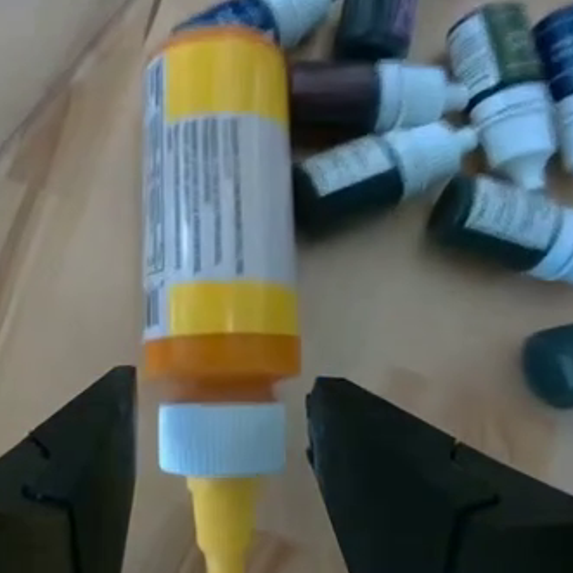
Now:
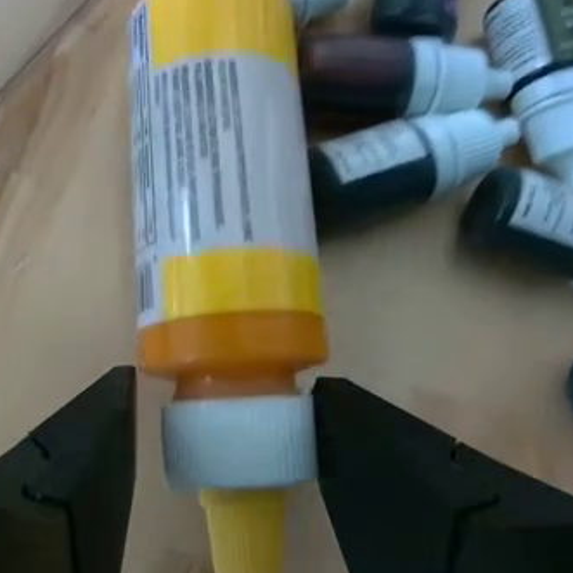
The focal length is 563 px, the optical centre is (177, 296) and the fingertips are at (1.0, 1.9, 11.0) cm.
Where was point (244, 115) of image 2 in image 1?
[242, 167]
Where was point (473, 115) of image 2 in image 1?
[434, 128]
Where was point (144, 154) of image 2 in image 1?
[156, 194]
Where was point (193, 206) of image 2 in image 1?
[196, 244]
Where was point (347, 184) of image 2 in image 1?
[325, 196]
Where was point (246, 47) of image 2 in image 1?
[246, 108]
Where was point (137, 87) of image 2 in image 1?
[151, 131]
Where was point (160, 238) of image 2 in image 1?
[167, 267]
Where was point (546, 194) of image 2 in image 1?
[497, 199]
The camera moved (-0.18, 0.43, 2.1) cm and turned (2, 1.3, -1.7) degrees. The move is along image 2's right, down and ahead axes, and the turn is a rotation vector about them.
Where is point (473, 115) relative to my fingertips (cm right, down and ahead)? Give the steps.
In image 1: (434, 128)
Lens distortion: small
With the camera's turn undone = (434, 128) rotated by (-2, -1.3, 1.7) degrees = (421, 158)
Parallax in x = 421 − 473 = -52 px
Pixels from centre = 421 − 177 = 244 px
Depth = (focal length × move right − pixels from centre × move ahead) / parallax = (563 × (-0.18) − 244 × 2.1) / (-52) = (-101.34 − 512.4) / (-52) = -613.74 / (-52) = 11.8 cm
Right of the camera = (x − centre x) × depth / focal length = (473 − 177) × 11.8 / 563 = 6.2 cm
Down from the camera = (y − centre y) × depth / focal length = (115 − 296) × 11.8 / 563 = -3.8 cm
Offset = (right, down, depth) − fingertips = (6.2, -3.8, 11.8) − (1.0, 1.9, 11.0) = (5.2, -5.7, 0.8) cm
Between the fingers? no
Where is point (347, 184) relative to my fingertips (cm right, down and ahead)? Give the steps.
In image 1: (325, 196)
Lens distortion: small
With the camera's turn undone = (325, 196) rotated by (-2, -1.3, 1.7) degrees = (313, 221)
Parallax in y = 221 − 184 = 37 px
Pixels from centre = 221 − 296 = -75 px
Depth = (focal length × move down − pixels from centre × move ahead) / parallax = (563 × 0.43 − (-75) × 2.1) / 37 = (242.09 − (-157.5)) / 37 = 399.59 / 37 = 10.8 cm
Right of the camera = (x − centre x) × depth / focal length = (347 − 177) × 10.8 / 563 = 3.3 cm
Down from the camera = (y − centre y) × depth / focal length = (184 − 296) × 10.8 / 563 = -2.1 cm
Offset = (right, down, depth) − fingertips = (3.3, -2.1, 10.8) − (1.0, 1.9, 11.0) = (2.3, -4.0, -0.2) cm
Between the fingers? no
